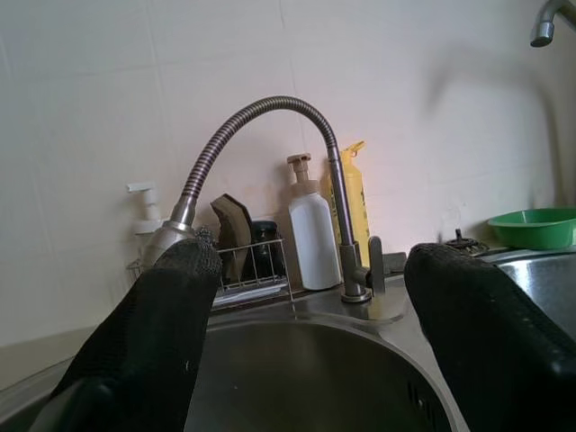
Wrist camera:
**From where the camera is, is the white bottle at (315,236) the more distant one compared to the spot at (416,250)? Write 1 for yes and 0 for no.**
1

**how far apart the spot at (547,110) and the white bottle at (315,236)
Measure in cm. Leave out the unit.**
46.9

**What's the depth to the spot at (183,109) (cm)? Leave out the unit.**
51.8

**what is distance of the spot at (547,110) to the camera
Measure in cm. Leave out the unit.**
61.3

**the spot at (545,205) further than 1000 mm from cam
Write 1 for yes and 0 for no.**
0

